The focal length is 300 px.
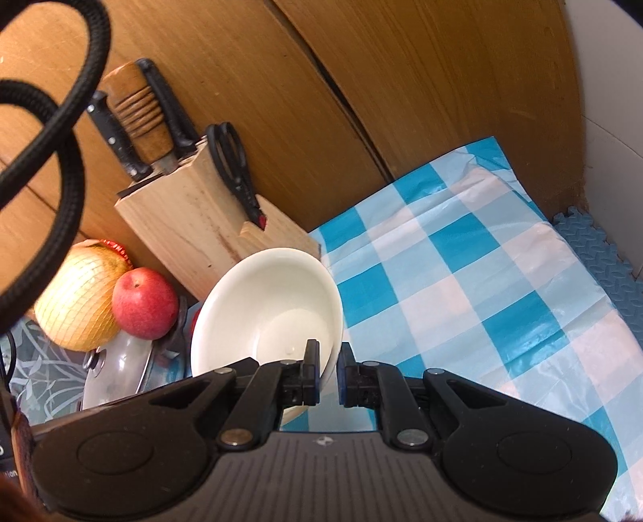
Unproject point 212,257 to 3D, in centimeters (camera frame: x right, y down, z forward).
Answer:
(-11.6, -2.2, 29.7)

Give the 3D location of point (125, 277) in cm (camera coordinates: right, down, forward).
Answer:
(-23.1, -0.1, 29.4)

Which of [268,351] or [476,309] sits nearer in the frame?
[268,351]

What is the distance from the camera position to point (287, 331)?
191 mm

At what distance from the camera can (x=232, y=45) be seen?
0.218 metres

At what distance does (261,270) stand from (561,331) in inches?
8.84

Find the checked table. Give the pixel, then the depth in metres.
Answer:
[462,289], 0.242 metres

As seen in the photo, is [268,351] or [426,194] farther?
[426,194]

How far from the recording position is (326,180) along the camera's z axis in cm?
35.4

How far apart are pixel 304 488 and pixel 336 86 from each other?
1.070 feet

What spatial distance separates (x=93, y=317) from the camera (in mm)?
287

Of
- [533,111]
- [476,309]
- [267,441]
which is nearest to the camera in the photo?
[267,441]

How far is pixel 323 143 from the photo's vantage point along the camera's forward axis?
1.047 feet

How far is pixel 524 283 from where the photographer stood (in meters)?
0.211

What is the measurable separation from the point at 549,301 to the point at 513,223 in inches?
3.62

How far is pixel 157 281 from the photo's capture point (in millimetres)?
303

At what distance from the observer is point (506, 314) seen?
0.678ft

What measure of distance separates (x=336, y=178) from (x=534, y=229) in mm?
234
